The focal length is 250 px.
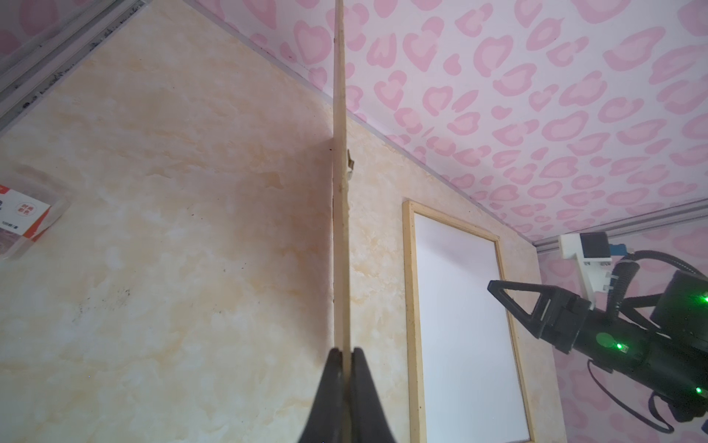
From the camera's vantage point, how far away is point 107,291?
10.39 inches

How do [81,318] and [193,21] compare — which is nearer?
[81,318]

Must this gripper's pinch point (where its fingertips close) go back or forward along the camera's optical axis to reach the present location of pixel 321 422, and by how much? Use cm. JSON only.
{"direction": "back", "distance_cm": 3.3}

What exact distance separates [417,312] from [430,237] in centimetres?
16.7

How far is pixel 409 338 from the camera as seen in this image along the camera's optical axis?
17.34 inches

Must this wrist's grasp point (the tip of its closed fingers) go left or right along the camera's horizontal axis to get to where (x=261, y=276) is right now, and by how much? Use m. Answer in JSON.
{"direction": "left", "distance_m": 0.116}

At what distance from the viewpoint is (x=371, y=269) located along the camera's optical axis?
44.7 cm

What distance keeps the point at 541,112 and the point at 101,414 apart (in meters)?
0.772

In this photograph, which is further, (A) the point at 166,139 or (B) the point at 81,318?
(A) the point at 166,139

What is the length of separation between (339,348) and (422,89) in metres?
0.530

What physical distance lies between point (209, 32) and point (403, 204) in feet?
1.522

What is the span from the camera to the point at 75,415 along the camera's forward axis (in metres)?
0.228

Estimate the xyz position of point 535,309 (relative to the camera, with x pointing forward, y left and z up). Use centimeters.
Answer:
(32.3, -24.9, -10.7)

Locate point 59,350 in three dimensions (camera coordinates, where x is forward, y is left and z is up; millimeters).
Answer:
(235, 270, -115)

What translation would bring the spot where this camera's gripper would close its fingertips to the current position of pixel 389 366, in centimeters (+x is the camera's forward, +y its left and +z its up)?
(31.4, -7.4, -17.2)

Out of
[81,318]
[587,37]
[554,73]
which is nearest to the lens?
[81,318]

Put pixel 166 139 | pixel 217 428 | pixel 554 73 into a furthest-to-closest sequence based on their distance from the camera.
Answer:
pixel 554 73, pixel 166 139, pixel 217 428

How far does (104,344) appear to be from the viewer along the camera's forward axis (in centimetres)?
25.1

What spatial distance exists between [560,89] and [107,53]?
725mm

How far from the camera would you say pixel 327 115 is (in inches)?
19.97

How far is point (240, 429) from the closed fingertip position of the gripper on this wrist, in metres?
0.285

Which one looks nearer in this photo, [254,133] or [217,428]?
[217,428]

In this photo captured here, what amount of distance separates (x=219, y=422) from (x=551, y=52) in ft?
2.261

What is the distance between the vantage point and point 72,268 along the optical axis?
25.6 centimetres

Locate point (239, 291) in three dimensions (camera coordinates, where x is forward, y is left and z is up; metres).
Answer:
(0.329, 0.140, -0.087)

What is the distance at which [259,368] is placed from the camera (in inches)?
12.36

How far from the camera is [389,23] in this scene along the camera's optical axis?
16.59 inches
